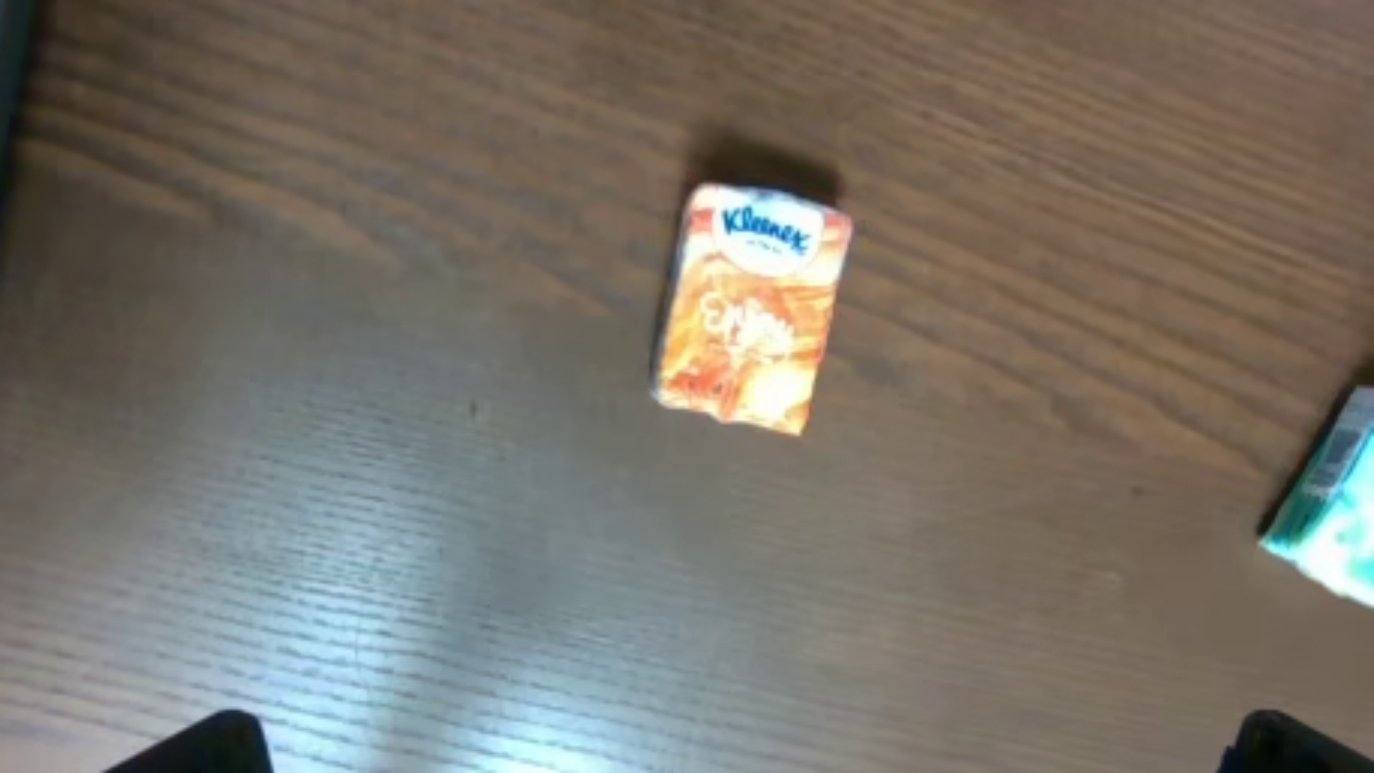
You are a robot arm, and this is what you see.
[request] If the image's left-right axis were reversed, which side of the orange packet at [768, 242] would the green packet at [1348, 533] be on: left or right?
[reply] Left.
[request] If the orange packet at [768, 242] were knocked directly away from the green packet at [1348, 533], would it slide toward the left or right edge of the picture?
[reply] Left.
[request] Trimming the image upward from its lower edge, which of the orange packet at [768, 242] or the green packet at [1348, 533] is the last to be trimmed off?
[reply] The orange packet.
